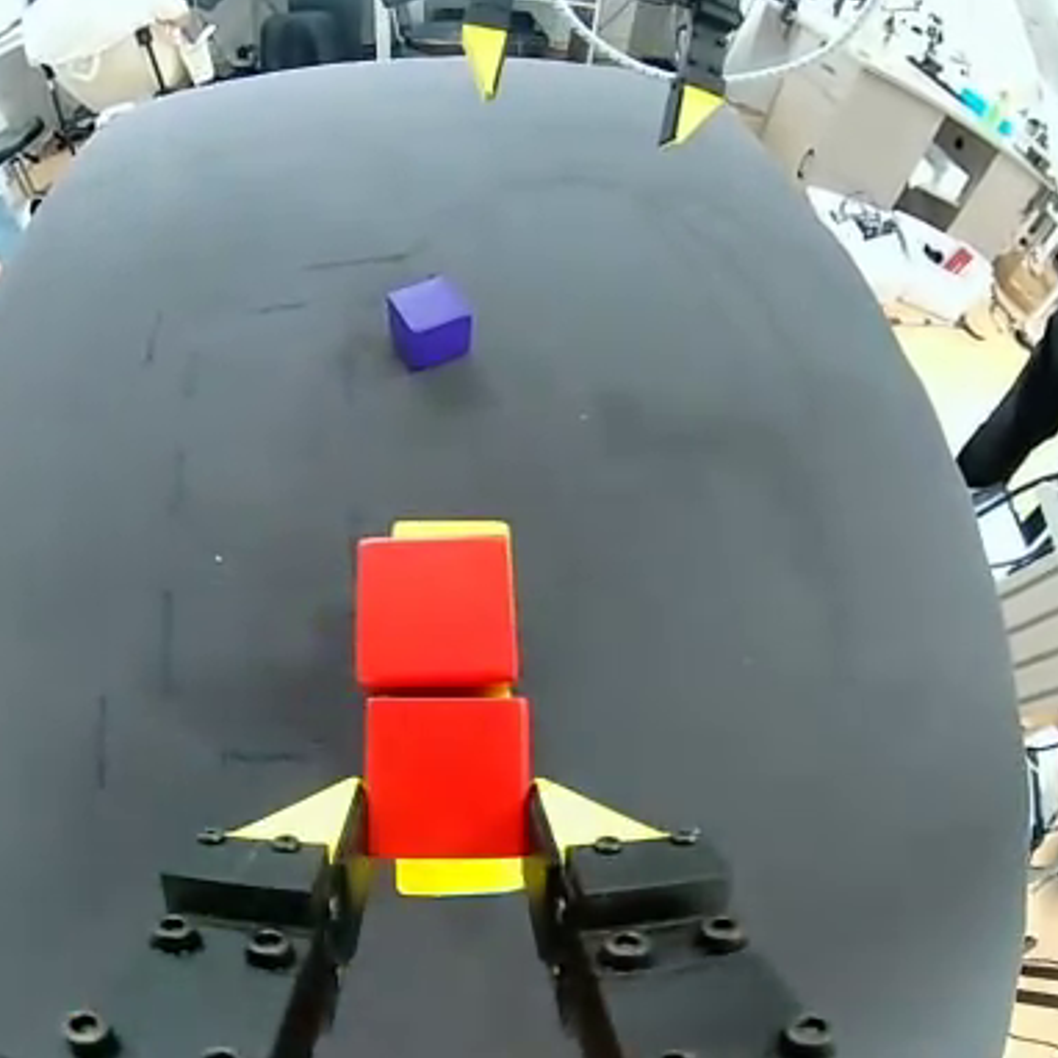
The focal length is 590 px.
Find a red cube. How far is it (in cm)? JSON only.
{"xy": [447, 760], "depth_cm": 10.1}
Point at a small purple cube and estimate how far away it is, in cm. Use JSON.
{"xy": [427, 317], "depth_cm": 25.7}
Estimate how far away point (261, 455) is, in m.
0.264
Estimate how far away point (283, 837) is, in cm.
8.2
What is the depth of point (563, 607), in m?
0.241
